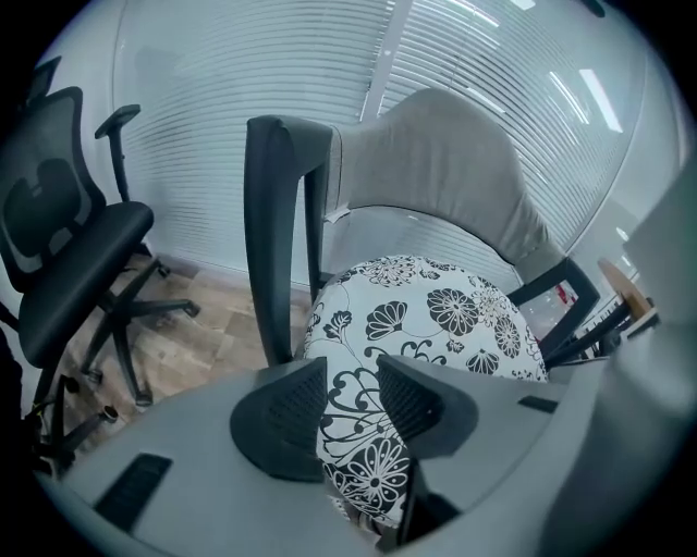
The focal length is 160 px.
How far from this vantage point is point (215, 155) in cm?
34.6

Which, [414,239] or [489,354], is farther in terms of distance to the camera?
[414,239]

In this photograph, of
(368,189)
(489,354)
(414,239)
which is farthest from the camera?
(414,239)

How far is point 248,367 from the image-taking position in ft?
1.580

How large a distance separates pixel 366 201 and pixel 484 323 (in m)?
0.269

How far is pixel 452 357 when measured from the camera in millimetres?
167

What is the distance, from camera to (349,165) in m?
0.175

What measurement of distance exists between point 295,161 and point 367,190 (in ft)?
0.627

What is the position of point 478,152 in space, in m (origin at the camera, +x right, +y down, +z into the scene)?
(0.258, -0.251, 0.231)

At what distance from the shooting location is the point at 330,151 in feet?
0.456

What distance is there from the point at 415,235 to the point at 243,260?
2.256ft

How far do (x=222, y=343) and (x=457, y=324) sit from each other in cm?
71.6

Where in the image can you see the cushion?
(430,316)

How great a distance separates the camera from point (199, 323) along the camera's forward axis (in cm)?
51.4

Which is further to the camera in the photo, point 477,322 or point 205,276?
point 205,276

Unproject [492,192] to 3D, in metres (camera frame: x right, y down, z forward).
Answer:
(0.305, -0.184, 0.261)

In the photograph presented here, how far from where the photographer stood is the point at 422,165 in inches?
9.96

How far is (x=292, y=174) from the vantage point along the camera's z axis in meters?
0.079
